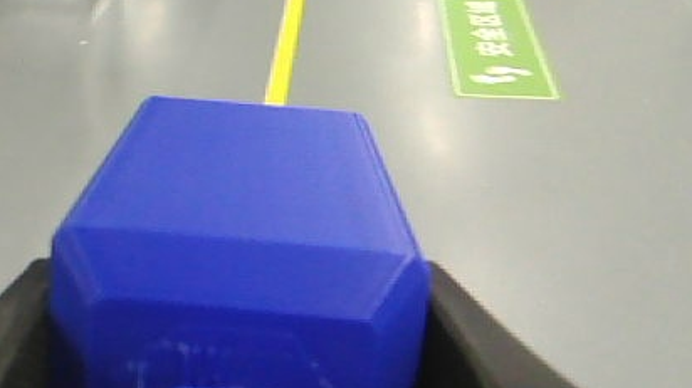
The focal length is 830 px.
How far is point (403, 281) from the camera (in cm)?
9.8
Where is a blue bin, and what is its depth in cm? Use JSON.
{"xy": [235, 257], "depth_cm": 9.9}
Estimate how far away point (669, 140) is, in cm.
202.7
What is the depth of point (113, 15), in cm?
278.2
